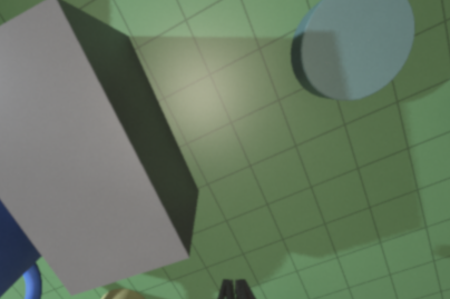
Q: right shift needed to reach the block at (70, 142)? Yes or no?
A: No
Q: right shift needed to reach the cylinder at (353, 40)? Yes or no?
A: Yes
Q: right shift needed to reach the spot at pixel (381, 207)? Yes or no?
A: Yes
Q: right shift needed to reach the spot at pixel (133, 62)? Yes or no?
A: No
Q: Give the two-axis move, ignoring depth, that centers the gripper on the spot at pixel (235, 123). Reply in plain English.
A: You'd go 0.005 metres right and 0.060 metres up.
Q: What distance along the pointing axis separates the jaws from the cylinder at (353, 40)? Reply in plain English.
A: The cylinder at (353, 40) is 0.052 metres ahead.
